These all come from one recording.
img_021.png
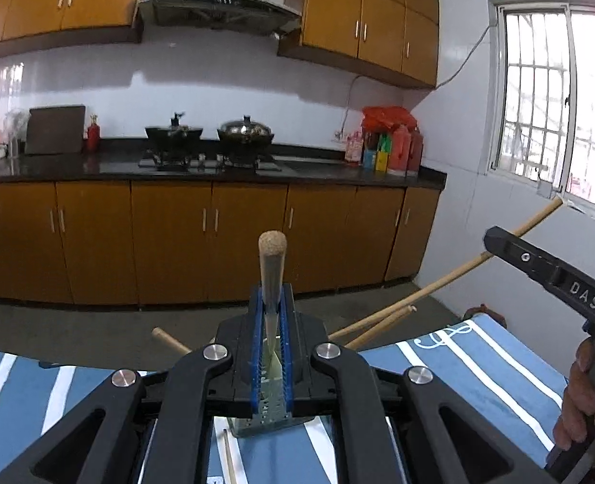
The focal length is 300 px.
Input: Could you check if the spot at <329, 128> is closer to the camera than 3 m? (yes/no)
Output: Yes
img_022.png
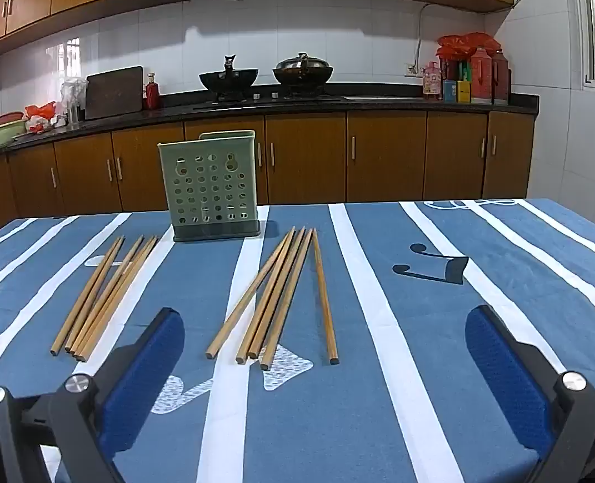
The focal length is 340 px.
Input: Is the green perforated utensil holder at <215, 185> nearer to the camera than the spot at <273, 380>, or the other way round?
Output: spot at <273, 380>
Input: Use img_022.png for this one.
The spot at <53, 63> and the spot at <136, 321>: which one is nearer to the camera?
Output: spot at <136, 321>
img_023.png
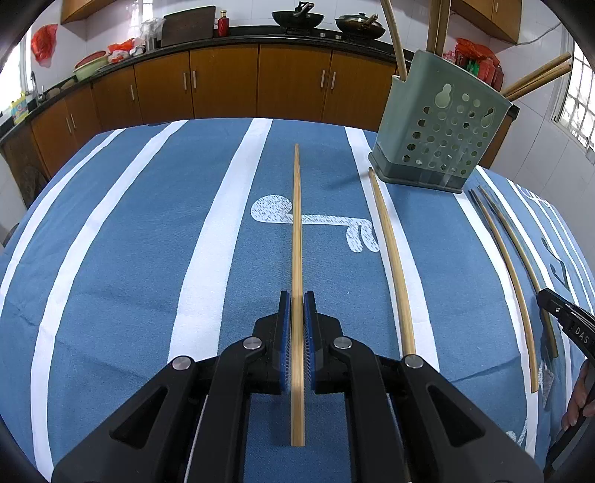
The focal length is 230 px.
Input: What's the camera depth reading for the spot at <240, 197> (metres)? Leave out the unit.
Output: 0.19
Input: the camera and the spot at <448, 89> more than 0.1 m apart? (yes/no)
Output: Yes
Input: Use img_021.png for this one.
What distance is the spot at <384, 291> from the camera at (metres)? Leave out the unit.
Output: 2.09
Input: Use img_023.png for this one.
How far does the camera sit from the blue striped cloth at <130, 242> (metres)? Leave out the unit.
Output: 0.14
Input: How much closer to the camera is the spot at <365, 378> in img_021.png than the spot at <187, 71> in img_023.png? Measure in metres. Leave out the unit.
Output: 0.84
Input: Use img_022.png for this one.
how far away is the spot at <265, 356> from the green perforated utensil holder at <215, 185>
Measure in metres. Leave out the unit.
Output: 0.27
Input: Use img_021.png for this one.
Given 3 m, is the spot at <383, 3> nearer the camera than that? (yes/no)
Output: Yes
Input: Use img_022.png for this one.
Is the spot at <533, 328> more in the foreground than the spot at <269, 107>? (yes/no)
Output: Yes
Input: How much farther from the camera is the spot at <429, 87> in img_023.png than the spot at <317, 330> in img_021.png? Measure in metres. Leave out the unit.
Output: 0.04
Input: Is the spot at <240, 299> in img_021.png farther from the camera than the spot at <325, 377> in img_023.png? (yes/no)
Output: Yes
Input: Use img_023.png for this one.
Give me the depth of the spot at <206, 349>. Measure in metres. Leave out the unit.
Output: 0.11
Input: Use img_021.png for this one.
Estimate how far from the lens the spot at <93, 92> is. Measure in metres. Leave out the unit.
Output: 1.32
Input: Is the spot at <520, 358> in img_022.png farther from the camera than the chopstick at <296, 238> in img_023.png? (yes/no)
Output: No
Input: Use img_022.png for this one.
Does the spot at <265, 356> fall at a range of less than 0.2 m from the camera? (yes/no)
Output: No
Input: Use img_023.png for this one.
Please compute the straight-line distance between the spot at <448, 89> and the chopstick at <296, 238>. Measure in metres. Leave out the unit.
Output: 0.19
